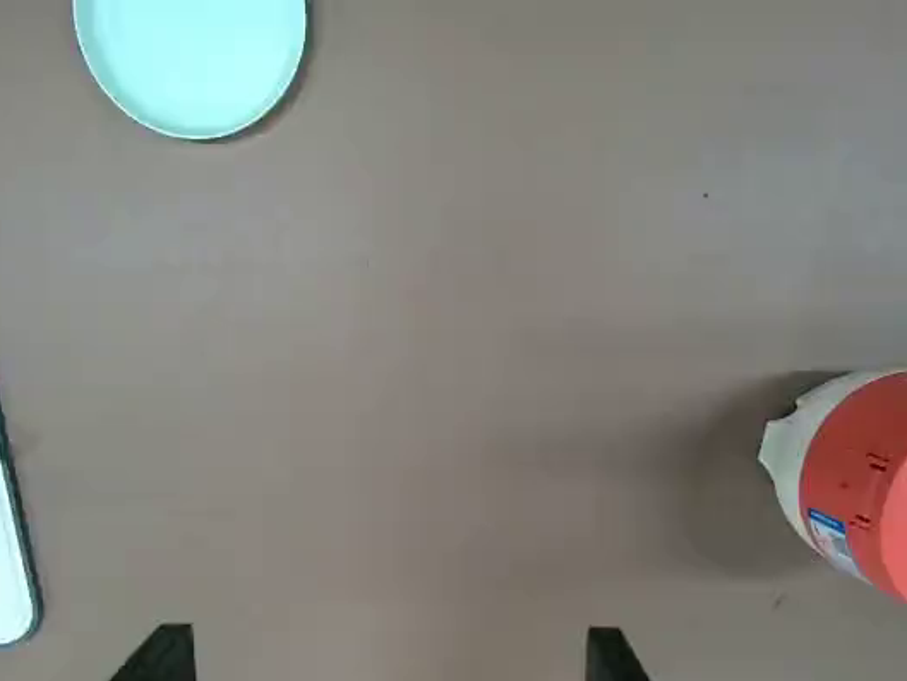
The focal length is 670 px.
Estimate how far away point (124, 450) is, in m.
0.625
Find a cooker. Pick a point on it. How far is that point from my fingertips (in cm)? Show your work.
Where the fingertips would meet: pixel (394, 637), depth ≈ 15.6 cm
Cooker: pixel (890, 498), depth ≈ 44.8 cm
Forward = object depth - fingertip depth = 44.8 - 15.6 = 29.2 cm
Right of the fingertips ≈ 32.1 cm
Down from the fingertips ≈ 0.2 cm
Straight-line distance = sqrt(forward^2 + right^2 + down^2) = sqrt(29.2^2 + 32.1^2 + 0.2^2) = 43.4 cm
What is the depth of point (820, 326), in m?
0.602
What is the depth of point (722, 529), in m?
0.642
